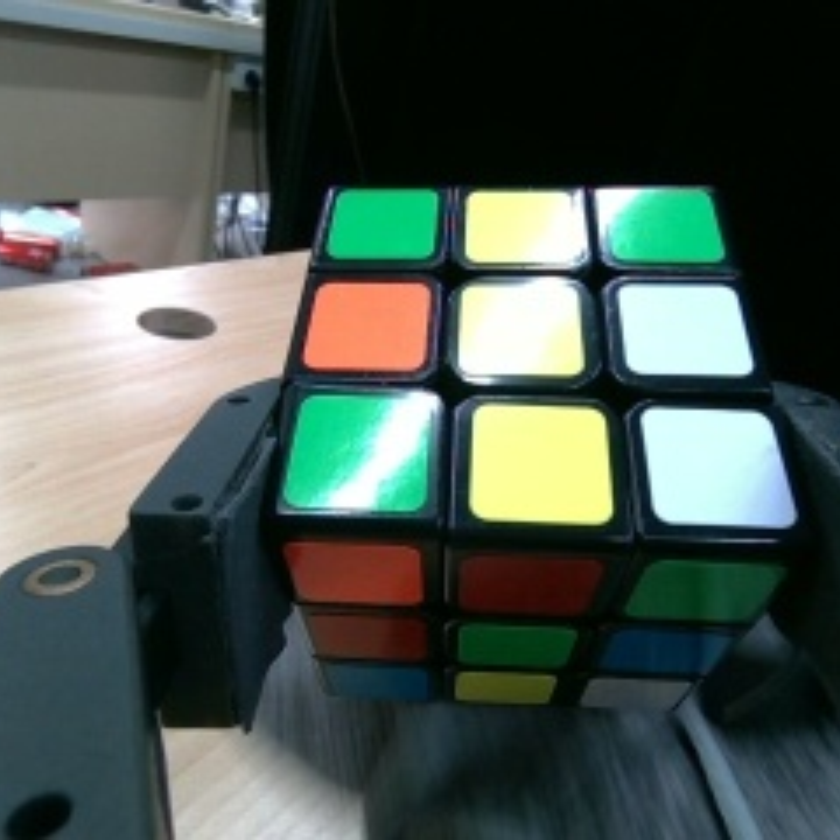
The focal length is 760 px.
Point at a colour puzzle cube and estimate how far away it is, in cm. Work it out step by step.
Pixel: (537, 526)
Edges: (281, 446), (785, 446)
Size in pixels = 785 - 281 = 504 px
Real size: about 6.0 cm
Depth = focal length * real size / size in pixels = 760 * 6.0 / 504 = 9.0 cm
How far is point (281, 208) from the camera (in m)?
1.554
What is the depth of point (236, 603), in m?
0.077
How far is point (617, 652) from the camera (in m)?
0.110
